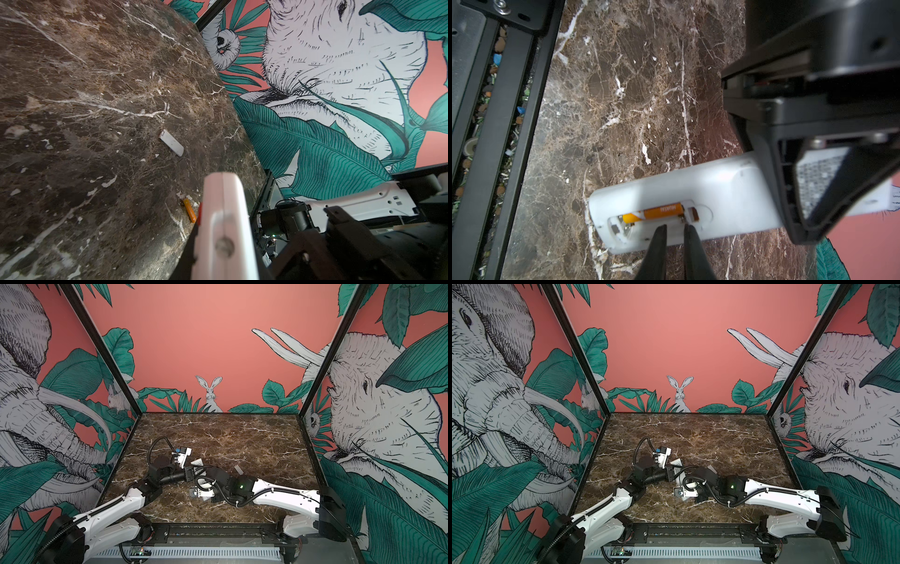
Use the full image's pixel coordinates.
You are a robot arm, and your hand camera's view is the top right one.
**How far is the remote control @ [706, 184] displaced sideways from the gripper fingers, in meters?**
It comes to 0.020 meters right.

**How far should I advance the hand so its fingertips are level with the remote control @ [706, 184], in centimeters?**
1.1 centimeters more.

